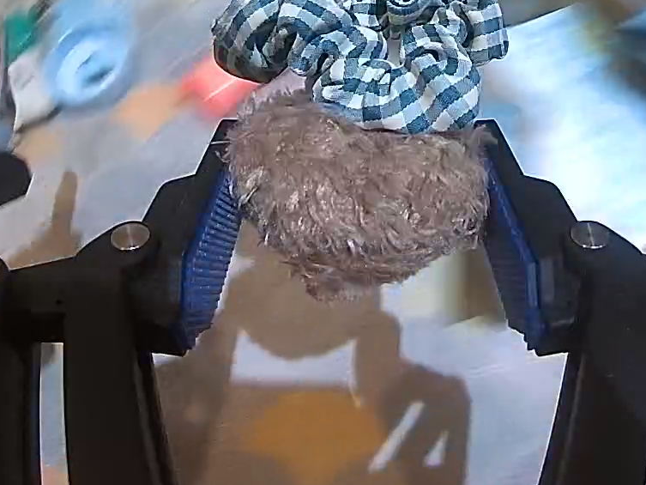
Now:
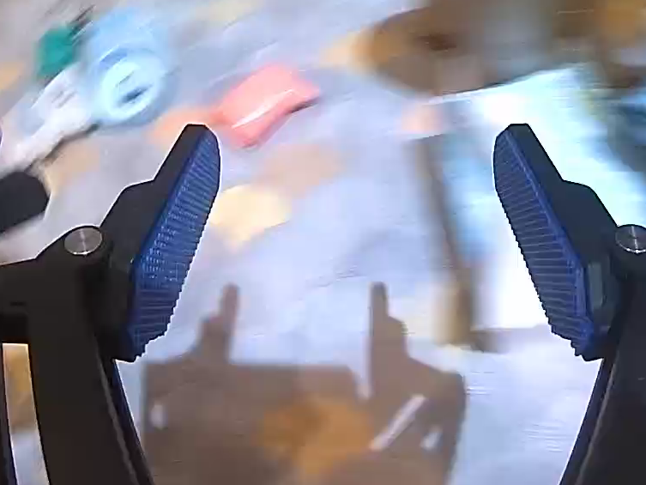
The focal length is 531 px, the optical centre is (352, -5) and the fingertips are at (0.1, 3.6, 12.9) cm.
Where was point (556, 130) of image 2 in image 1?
[557, 70]
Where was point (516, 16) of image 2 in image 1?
out of view
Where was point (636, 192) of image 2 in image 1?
out of view
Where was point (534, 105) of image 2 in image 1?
[531, 46]
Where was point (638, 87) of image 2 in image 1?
out of view
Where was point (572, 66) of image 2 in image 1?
[568, 6]
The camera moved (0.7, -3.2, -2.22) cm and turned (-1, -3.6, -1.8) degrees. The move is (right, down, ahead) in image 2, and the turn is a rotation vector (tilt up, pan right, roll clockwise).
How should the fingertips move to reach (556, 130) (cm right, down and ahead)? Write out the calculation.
In image 1: (557, 70)
Lens distortion: too large to triangulate
Estimated depth ≈ 23.8 cm
Right of the camera ≈ 9.9 cm
Down from the camera ≈ 6.6 cm
Offset = (right, down, depth) - fingertips = (9.9, 6.6, 23.8) - (0.1, 3.6, 12.9) = (9.8, 3.0, 10.9) cm
Would the fingertips close on that exact spot? no
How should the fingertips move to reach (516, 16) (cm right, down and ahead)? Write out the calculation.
In image 1: out of view, so can't triangulate
Estimated depth ≈ 25.7 cm
Right of the camera ≈ 8.2 cm
Down from the camera ≈ 1.1 cm
Offset = (right, down, depth) - fingertips = (8.2, 1.1, 25.7) - (0.1, 3.6, 12.9) = (8.1, -2.5, 12.8) cm
Would the fingertips close on that exact spot? no
